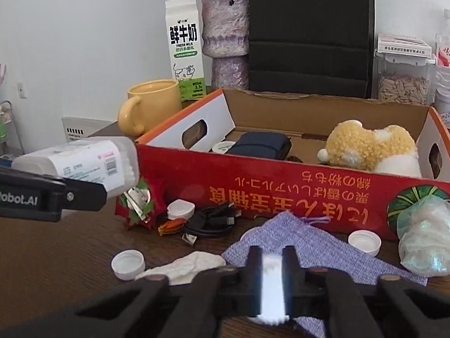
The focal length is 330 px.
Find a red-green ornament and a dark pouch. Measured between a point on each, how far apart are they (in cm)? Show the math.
Red-green ornament: pixel (137, 205), depth ≈ 30.6 cm
Dark pouch: pixel (262, 144), depth ≈ 39.4 cm
Gap across the image ≈ 13.9 cm
Depth gap = 39.4 - 30.6 = 8.8 cm
Distance = √(gap across the image² + depth gap²) = √(13.9² + 8.8²) = 16.5 cm
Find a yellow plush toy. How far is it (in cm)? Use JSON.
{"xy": [368, 144], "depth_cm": 33.5}
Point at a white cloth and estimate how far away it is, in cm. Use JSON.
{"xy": [186, 263], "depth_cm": 25.5}
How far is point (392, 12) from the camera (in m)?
0.612
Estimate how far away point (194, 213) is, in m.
0.315
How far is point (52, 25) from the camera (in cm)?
101.0
